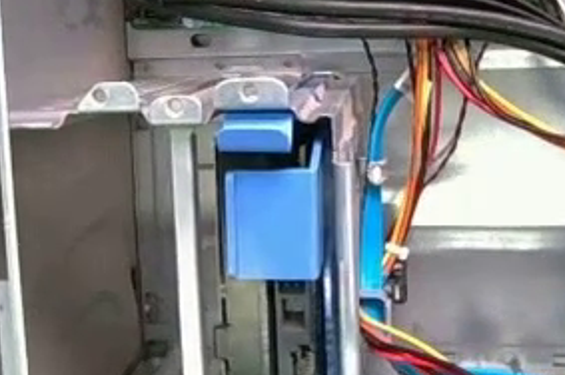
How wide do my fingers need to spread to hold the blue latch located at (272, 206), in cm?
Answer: 2.3 cm
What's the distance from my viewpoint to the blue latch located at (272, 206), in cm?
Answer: 18.4 cm
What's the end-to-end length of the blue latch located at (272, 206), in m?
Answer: 0.039 m
